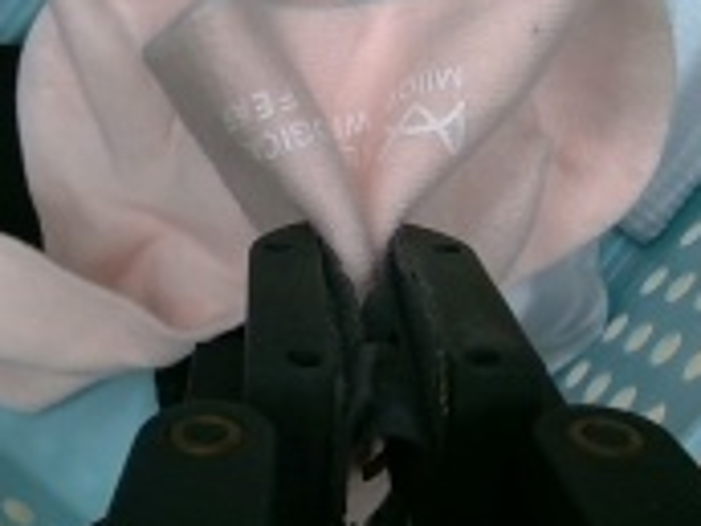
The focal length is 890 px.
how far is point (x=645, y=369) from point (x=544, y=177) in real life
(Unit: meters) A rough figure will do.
0.07 m
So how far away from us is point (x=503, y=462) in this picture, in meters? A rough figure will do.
0.08 m
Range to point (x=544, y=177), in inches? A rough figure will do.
6 in
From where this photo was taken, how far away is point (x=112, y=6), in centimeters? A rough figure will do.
20 cm
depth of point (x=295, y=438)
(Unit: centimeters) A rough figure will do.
8 cm
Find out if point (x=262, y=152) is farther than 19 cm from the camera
No
